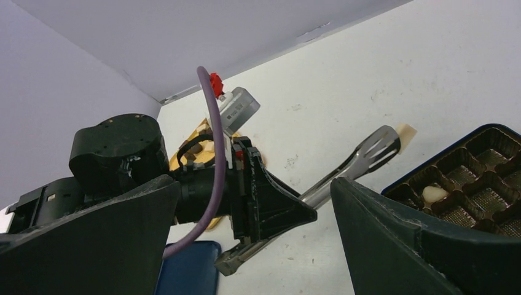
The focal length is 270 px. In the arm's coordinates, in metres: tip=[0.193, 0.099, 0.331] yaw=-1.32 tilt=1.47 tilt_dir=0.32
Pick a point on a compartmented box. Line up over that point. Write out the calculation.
Compartmented box: pixel (474, 169)
Spot straight below the gripper: (383, 264)
Error right in the image ≈ 0.148 m
Error up in the image ≈ 0.108 m
Image right, in the arm's axes = (cos(yaw), sin(yaw)) = (cos(-1.32), sin(-1.32)) = (0.248, -0.969)
Image up, in the arm's axes = (-sin(yaw), cos(yaw)) = (0.969, 0.248)
Move = error right · image right + error up · image up = 0.148 · (0.248, -0.969) + 0.108 · (0.969, 0.248) = (0.141, -0.117) m
Target = tip + move = (0.193, 0.099) + (0.141, -0.117) = (0.334, -0.018) m
Length of the move = √(0.141² + (-0.117)²) = 0.183 m
Lined up already (within 0.02 m)? 0.183 ≥ 0.02, so no
